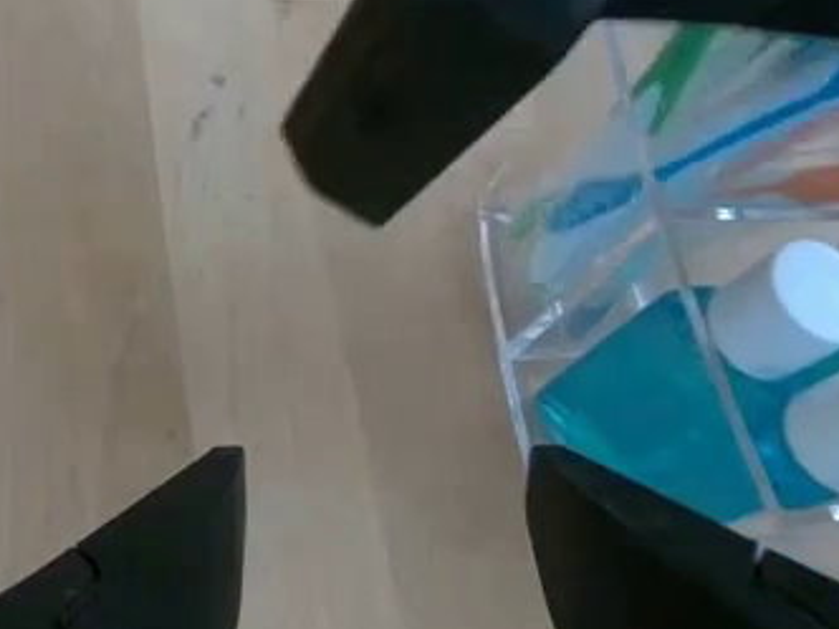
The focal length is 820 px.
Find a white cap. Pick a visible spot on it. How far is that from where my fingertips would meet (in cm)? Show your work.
Where the fingertips would meet: at (386, 476), depth ~ 10.9 cm
White cap: at (794, 309), depth ~ 15.2 cm
Forward = object depth - fingertip depth = 15.2 - 10.9 = 4.3 cm
Right of the fingertips ~ 8.1 cm
Down from the fingertips ~ -2.4 cm
Distance = sqrt(forward**2 + right**2 + down**2) = sqrt(4.3**2 + 8.1**2 + (-2.4)**2) = 9.5 cm
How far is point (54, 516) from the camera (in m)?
0.19
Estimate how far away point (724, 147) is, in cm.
18.2
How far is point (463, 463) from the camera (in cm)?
22.7
